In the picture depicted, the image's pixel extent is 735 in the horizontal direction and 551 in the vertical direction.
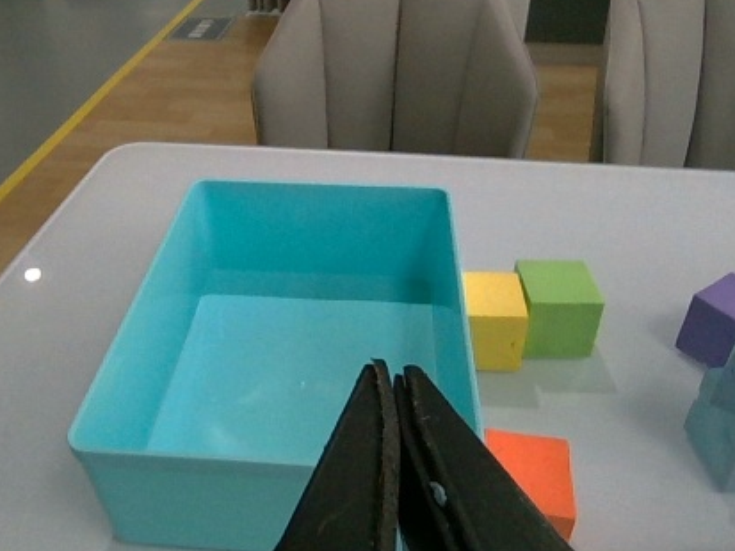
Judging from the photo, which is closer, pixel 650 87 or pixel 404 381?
pixel 404 381

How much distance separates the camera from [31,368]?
0.589 m

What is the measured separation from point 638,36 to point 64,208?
0.795 m

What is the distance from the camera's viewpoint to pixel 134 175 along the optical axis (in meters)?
0.889

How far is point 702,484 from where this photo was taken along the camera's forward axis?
1.706ft

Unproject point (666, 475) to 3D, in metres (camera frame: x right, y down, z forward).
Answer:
(0.212, 0.142, 0.526)

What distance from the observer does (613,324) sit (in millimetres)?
660

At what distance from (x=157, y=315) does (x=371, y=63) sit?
605mm

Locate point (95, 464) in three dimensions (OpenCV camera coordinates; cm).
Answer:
(-15.5, 10.8, 39.9)

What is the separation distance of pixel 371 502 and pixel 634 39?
1.049m

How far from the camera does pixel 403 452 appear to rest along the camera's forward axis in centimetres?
8.3

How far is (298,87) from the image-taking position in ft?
3.331

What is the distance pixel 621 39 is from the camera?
99.1cm

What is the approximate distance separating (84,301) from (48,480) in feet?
0.692

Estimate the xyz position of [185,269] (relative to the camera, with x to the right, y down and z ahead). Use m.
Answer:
(-0.160, -0.006, 0.617)

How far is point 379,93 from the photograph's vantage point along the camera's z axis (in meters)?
1.038

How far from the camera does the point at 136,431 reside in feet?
1.631

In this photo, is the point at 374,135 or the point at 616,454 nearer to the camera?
the point at 616,454

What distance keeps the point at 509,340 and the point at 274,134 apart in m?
0.589

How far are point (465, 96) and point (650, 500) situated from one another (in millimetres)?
657

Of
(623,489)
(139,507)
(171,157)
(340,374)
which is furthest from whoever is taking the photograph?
(171,157)

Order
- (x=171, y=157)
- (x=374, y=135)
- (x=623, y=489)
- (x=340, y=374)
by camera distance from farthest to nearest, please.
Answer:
(x=374, y=135) > (x=171, y=157) > (x=340, y=374) > (x=623, y=489)

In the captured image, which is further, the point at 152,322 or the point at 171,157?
the point at 171,157
